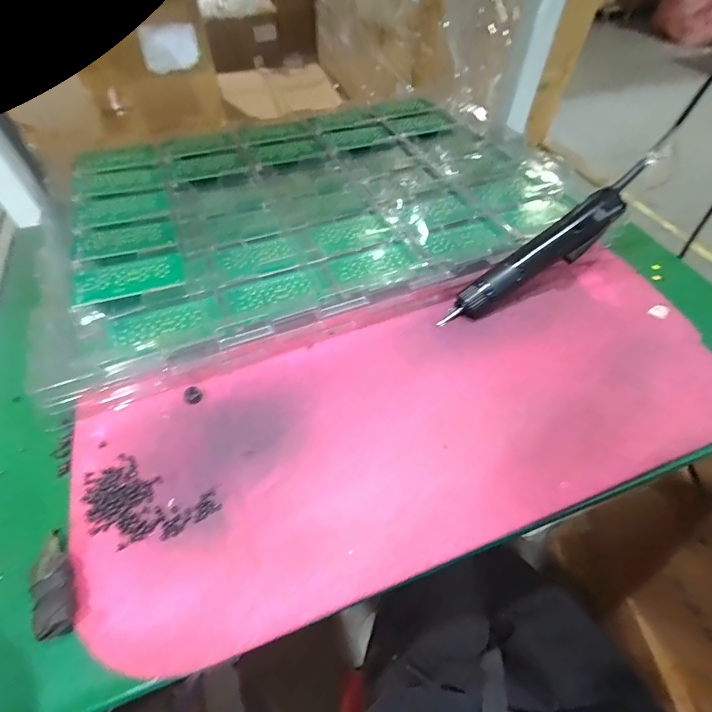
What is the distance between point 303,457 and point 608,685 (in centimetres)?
37.0

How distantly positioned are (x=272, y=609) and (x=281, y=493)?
0.259 ft

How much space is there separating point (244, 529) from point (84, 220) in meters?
0.409

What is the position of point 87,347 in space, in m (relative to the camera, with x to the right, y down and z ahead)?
(-0.252, -0.008, 0.368)

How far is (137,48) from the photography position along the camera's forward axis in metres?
0.849

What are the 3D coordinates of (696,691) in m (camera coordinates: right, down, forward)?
(0.538, 0.530, 0.619)

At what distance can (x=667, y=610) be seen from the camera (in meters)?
0.644

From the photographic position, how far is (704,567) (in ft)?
1.851

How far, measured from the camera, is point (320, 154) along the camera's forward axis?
0.592 metres

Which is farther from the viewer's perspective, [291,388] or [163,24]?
[163,24]

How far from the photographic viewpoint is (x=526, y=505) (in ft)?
1.020

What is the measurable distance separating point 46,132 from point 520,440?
110.7 centimetres

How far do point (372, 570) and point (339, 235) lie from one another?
1.188 feet

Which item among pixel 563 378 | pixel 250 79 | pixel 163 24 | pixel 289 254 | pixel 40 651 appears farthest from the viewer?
pixel 250 79

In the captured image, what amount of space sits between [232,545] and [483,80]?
125.8 cm

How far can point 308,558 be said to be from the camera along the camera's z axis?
29.0cm

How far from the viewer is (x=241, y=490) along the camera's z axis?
1.044 feet

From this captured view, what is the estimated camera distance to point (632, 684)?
39.5 cm

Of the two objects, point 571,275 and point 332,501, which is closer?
point 332,501

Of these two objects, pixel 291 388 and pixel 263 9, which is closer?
pixel 291 388

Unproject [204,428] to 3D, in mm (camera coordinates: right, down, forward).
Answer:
(-136, 65, 350)

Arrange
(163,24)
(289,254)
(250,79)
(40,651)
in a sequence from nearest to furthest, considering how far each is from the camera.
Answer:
(40,651), (289,254), (163,24), (250,79)

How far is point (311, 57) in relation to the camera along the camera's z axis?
2051mm
